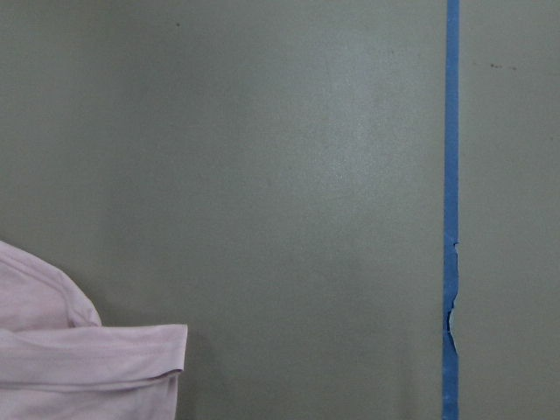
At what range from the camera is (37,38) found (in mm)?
305

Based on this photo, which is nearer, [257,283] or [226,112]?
[257,283]

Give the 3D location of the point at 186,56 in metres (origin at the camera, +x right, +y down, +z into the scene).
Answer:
(-0.072, -0.116, 0.308)

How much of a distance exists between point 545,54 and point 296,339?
29.8 cm

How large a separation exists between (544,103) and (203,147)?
0.262 meters

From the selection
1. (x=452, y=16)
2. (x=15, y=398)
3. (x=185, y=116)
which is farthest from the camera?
(x=452, y=16)

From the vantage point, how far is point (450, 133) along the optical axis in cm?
30.0

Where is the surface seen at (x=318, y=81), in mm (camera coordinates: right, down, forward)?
(28, -96, 307)

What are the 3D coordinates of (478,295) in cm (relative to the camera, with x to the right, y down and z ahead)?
(13.0, 5.7, 26.7)

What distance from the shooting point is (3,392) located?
23.6 cm

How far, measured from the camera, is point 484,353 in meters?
0.257

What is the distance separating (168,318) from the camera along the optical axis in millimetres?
254

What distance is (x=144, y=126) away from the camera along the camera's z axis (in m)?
0.290

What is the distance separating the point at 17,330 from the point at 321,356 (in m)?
0.187

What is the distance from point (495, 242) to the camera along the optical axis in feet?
0.912

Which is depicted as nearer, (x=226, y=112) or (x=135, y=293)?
(x=135, y=293)

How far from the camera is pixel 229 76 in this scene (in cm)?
30.5

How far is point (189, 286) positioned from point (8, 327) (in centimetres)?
11.1

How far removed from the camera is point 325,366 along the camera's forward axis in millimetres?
250

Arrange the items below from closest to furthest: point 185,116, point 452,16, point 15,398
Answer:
point 15,398
point 185,116
point 452,16

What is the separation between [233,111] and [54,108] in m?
0.128

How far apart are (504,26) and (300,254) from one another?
0.254 metres

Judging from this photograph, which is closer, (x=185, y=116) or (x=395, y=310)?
(x=395, y=310)
